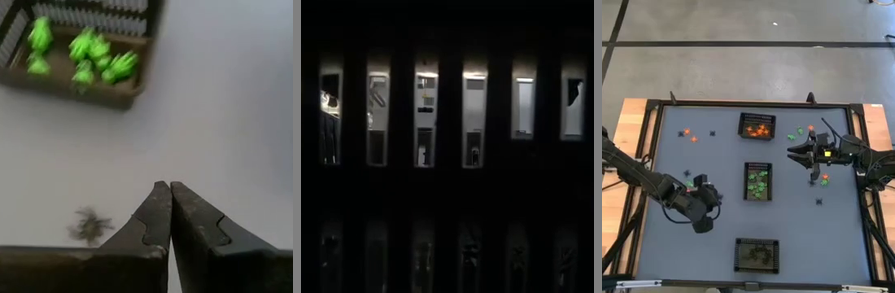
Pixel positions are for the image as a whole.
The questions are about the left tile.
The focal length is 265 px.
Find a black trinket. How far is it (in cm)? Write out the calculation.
Location: (90, 225)
Opposite edges: (82, 240), (97, 215)
Apparent size = √((97 − 82)² + (240 − 215)²) = 29 px
True size ≈ 2.2 cm
Depth = focal length × true size / apparent size = 265 × 2.2 / 29 = 20.1 cm
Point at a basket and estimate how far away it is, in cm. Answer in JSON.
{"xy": [60, 81], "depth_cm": 20.9}
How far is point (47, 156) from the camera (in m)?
0.231
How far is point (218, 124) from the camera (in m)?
0.241
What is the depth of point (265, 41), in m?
0.274
